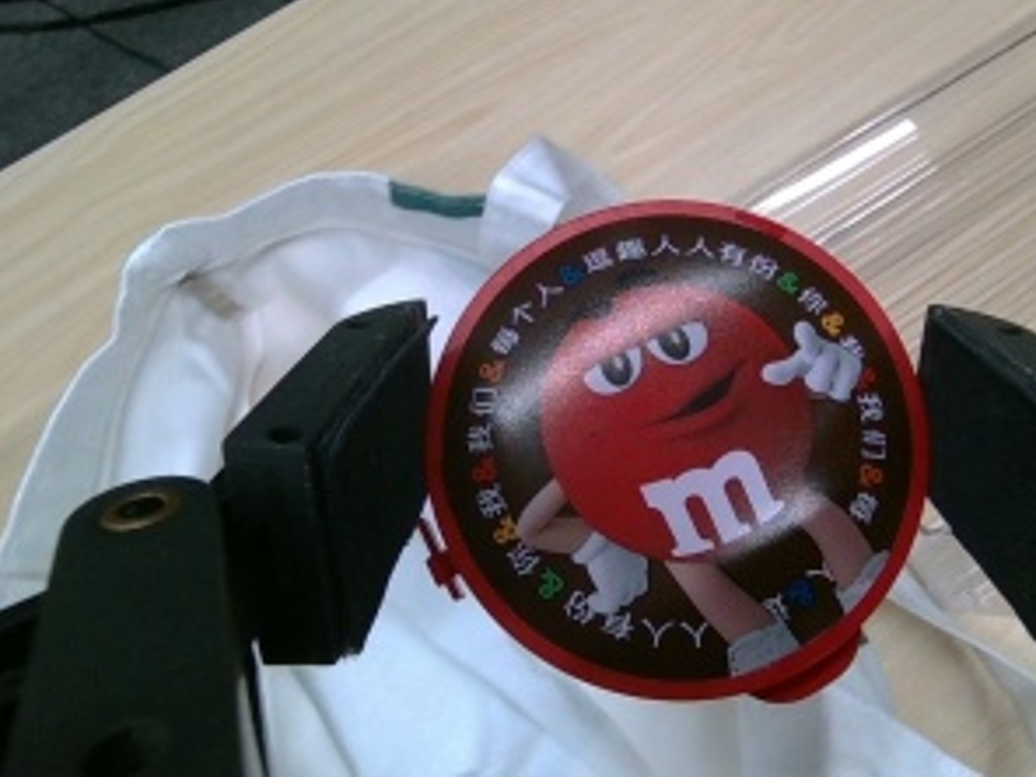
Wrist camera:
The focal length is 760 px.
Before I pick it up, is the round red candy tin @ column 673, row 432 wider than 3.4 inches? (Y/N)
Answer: N
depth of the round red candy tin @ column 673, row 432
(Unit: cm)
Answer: 8.9 centimeters
